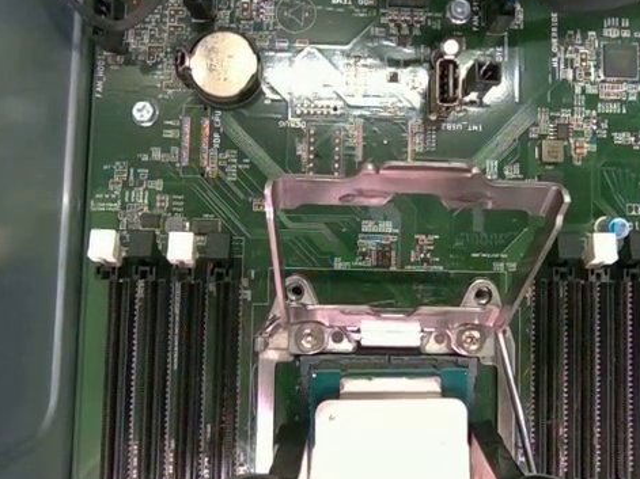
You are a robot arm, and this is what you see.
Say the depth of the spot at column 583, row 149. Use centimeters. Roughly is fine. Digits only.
16
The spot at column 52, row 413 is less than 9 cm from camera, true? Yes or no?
No
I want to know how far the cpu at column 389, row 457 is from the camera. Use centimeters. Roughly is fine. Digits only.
14
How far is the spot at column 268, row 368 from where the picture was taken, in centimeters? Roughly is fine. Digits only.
16
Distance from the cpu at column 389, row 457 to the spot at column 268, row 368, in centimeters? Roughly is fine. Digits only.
4
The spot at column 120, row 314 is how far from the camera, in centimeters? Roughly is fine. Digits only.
16
